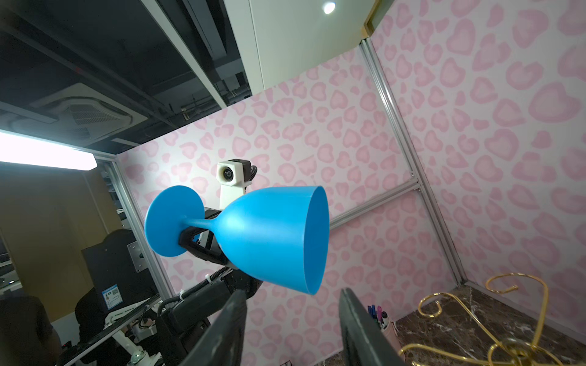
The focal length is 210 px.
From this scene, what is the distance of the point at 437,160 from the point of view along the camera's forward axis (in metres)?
0.71

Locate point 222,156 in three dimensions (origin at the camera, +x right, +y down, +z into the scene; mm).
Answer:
(-264, -99, 783)

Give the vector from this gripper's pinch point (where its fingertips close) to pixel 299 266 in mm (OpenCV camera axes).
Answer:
(7, 2, 45)

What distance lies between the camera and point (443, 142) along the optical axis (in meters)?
0.66

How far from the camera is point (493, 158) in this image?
53.7 centimetres

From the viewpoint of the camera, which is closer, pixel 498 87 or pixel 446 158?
pixel 498 87

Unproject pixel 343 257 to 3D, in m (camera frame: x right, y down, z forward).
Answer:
(0.204, 0.272, 0.806)

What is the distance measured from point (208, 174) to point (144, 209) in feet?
0.85

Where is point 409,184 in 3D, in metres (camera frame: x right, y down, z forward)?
(0.455, 0.003, 0.792)

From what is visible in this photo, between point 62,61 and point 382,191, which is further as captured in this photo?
point 62,61

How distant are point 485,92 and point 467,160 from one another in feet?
0.61

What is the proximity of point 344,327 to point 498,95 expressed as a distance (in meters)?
0.66

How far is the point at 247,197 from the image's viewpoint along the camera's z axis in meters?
0.18

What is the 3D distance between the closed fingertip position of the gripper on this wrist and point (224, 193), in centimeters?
24.4

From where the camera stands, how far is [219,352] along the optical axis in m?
0.06

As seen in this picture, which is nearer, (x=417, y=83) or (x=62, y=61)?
(x=417, y=83)

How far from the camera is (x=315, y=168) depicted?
2.646 ft

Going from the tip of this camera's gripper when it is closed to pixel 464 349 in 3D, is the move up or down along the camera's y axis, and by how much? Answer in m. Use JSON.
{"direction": "down", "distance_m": 0.374}

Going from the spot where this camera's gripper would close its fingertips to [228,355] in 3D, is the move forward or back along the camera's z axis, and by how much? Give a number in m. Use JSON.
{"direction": "back", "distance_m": 0.024}

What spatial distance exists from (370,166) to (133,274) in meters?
1.02

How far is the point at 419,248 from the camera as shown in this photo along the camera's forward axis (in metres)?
0.82

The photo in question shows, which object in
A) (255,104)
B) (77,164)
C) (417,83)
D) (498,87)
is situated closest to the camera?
(498,87)

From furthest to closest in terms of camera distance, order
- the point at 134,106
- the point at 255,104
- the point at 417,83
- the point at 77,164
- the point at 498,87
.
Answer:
the point at 134,106 → the point at 255,104 → the point at 417,83 → the point at 77,164 → the point at 498,87

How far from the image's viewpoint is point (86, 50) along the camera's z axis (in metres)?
1.96

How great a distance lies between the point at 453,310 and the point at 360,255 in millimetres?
324

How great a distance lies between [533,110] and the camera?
1.411 feet

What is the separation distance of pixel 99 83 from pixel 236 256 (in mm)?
2712
